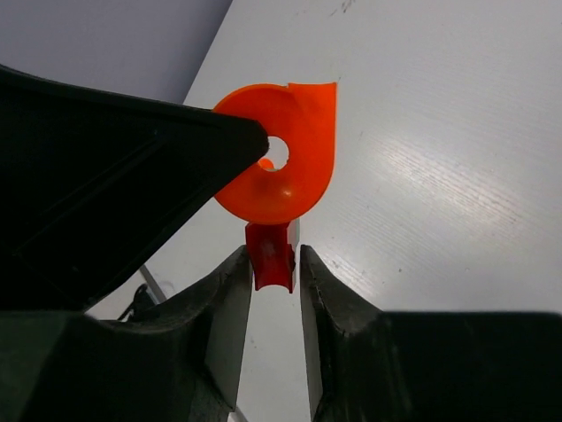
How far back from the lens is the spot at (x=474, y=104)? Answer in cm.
Approximately 33.7 centimeters.

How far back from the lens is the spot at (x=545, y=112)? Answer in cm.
Approximately 30.0 centimeters.

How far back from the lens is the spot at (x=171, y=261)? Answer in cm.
Approximately 59.5 centimeters.

